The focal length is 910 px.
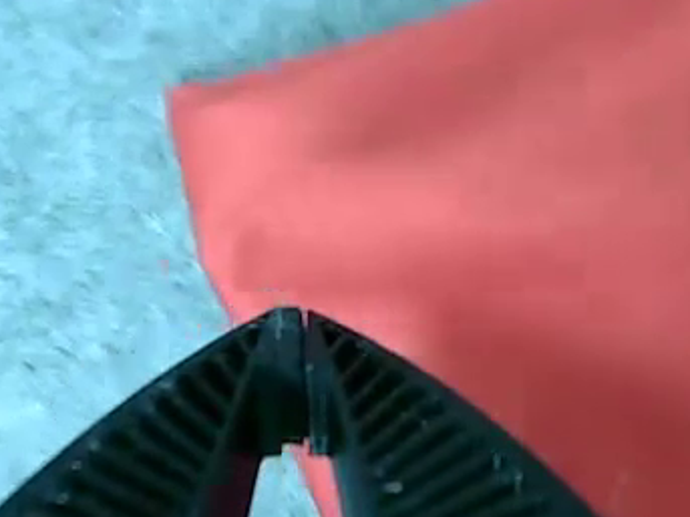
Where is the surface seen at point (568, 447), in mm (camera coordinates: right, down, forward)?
(39, 33, 163)

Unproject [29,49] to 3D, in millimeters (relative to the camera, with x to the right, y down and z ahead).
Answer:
(-57, -38, 163)

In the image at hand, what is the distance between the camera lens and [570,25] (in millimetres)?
163

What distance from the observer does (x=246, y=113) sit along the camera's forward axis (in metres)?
0.163

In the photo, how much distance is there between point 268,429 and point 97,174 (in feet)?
0.229

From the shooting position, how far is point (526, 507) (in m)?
0.093

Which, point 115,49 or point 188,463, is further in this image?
point 115,49

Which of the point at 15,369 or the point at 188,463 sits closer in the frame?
the point at 188,463

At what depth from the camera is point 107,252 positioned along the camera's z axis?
17.1 centimetres

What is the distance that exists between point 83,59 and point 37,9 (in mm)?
12

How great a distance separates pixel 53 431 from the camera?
0.180 meters

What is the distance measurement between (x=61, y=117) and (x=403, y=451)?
98 millimetres

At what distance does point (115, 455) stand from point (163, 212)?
7.5 centimetres

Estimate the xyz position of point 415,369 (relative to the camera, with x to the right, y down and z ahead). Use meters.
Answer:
(0.009, 0.014, 0.117)

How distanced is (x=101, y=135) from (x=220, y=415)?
0.075 meters

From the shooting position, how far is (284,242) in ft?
0.527

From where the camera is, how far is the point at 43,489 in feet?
0.310

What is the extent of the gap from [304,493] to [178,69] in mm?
84

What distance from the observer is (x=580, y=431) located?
0.532ft

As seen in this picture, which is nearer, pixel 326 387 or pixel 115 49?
pixel 326 387

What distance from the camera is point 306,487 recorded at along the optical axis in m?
0.180
